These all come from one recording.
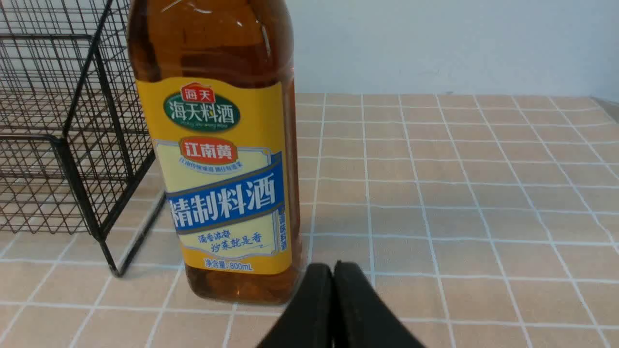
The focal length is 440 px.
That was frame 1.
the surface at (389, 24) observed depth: 53.8 centimeters
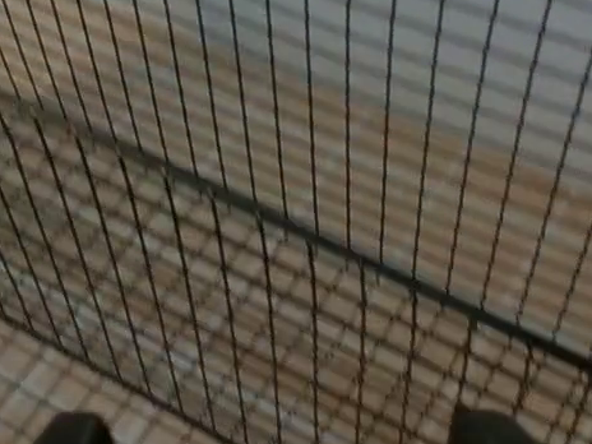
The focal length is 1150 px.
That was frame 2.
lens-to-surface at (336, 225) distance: 50.3 centimeters
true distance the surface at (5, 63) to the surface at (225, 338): 19.7 centimeters
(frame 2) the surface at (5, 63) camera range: 56.3 centimeters
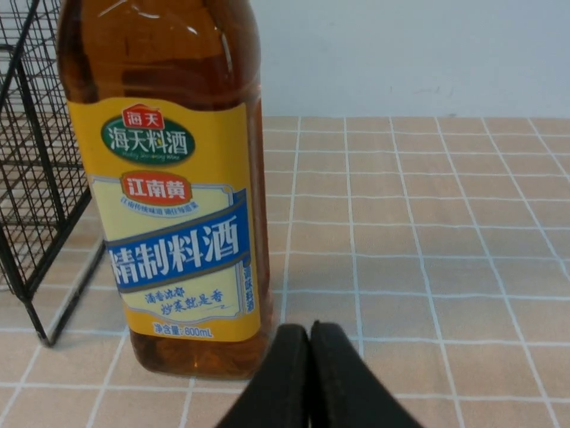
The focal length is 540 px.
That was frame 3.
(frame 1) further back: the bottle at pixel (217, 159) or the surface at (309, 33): the surface at (309, 33)
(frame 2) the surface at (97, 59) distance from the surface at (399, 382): 23.2 centimeters
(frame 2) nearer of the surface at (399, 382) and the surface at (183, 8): the surface at (399, 382)
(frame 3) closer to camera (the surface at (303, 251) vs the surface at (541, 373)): the surface at (541, 373)
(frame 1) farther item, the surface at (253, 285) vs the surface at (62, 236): the surface at (62, 236)
